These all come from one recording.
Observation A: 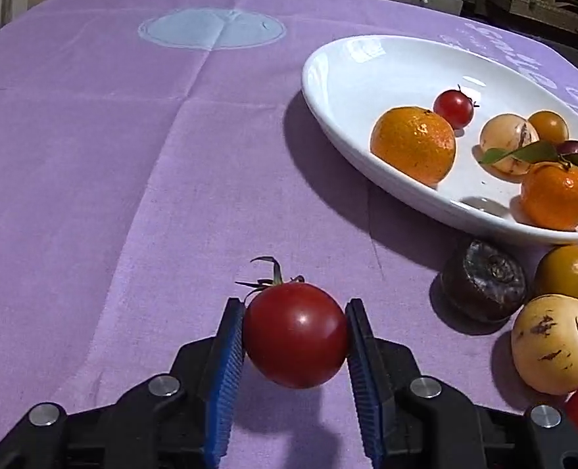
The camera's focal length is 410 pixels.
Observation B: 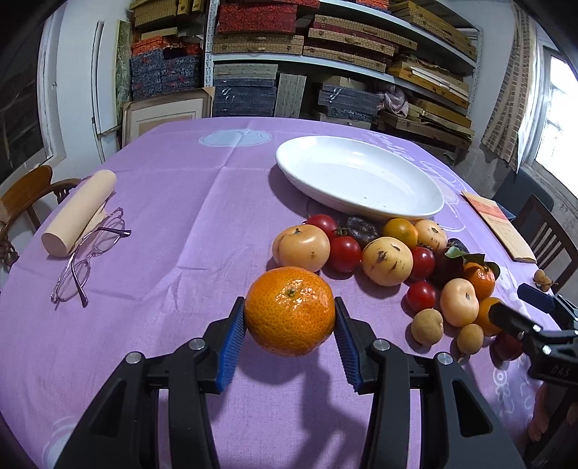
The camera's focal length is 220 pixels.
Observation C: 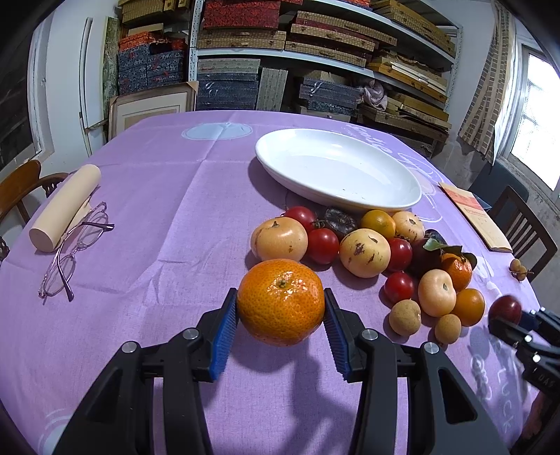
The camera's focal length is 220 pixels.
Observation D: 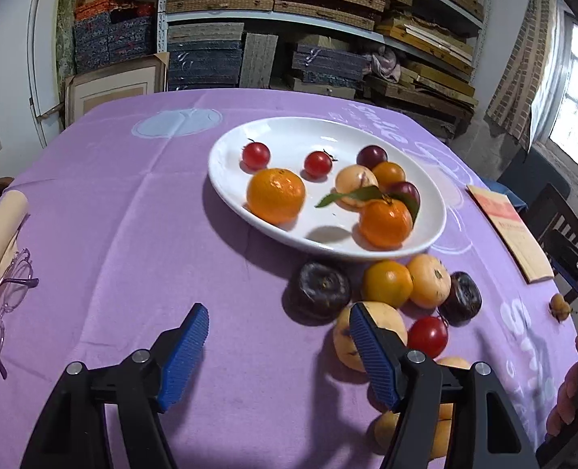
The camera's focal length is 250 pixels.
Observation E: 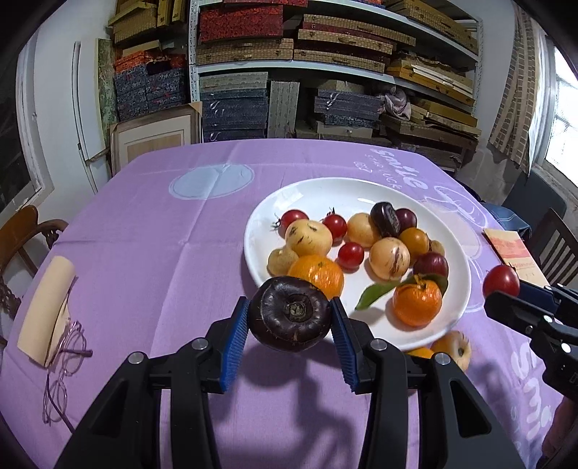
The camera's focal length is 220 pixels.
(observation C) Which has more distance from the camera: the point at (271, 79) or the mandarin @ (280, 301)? The point at (271, 79) is the more distant one.
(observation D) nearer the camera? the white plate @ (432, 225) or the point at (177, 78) The white plate @ (432, 225).
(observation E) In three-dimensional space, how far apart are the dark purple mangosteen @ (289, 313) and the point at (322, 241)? That's roughly 11.1 centimetres.
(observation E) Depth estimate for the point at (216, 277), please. 22.1 centimetres, roughly.
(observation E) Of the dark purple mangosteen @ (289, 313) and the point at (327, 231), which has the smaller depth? I'd say the dark purple mangosteen @ (289, 313).
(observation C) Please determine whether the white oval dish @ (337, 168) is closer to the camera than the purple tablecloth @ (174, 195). no
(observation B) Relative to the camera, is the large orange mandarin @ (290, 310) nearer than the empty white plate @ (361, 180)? yes
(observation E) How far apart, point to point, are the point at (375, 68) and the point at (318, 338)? 140.3 centimetres
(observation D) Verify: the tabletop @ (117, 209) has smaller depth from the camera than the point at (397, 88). yes
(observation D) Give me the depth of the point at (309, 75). 112.4 centimetres or so.
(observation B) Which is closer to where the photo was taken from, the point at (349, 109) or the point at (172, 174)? The point at (172, 174) is closer to the camera.
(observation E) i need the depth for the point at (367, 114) That's 112.7 centimetres.
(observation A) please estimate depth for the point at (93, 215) That's 19.3 centimetres.
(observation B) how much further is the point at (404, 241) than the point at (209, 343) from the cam 11.4 centimetres behind.
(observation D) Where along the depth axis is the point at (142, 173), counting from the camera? 25.7 centimetres, roughly.
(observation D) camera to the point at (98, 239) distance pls Maybe 17.9 centimetres.
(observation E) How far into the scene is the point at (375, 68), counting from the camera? The point at (375, 68) sits about 89.9 centimetres away.
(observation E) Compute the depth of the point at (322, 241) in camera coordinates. Depth: 20.7 centimetres.
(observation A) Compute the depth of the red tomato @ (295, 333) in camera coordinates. 10.5 centimetres.
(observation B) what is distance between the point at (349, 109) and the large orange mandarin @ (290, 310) It's about 147.3 centimetres.
